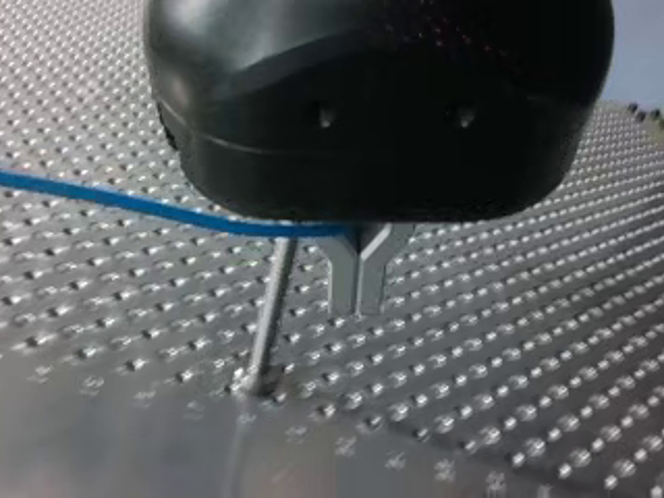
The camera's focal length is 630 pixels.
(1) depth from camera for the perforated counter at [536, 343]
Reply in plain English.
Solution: The perforated counter at [536, 343] sits 338mm from the camera.
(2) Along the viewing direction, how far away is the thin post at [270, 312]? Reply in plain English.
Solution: The thin post at [270, 312] sits 241mm from the camera.
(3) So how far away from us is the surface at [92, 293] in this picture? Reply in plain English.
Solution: The surface at [92, 293] lies at roughly 284mm from the camera.
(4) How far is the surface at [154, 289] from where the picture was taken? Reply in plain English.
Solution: As far as I can tell, the surface at [154, 289] is 300mm from the camera.
